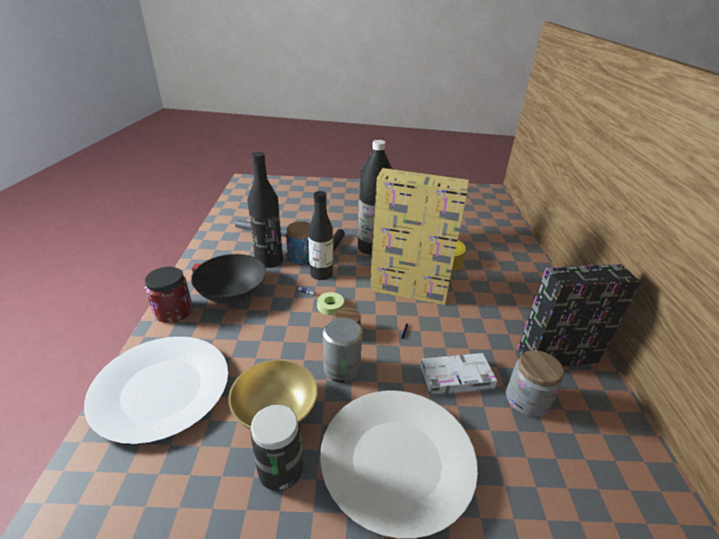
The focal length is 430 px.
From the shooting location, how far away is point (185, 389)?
807mm

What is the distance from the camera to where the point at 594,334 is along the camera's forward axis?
849mm

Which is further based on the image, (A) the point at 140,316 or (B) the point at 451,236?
(A) the point at 140,316

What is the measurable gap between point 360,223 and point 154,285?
54.2cm

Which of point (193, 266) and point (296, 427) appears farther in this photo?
point (193, 266)

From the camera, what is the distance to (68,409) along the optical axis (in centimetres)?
149.7

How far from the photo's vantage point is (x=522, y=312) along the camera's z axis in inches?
40.71

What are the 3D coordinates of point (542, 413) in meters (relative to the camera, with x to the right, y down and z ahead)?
(0.335, 0.264, 0.782)

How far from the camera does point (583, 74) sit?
1.087 m

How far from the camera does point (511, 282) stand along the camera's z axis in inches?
44.55

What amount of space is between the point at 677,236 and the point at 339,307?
669 mm

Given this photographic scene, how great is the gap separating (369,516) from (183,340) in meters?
0.514

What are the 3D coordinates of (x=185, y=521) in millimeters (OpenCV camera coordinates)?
(-253, 367, 622)

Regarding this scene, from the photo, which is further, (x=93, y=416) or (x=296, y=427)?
(x=93, y=416)

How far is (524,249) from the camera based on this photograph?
1270 mm

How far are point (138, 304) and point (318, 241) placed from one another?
1.319 m

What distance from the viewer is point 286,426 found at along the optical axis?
2.012ft
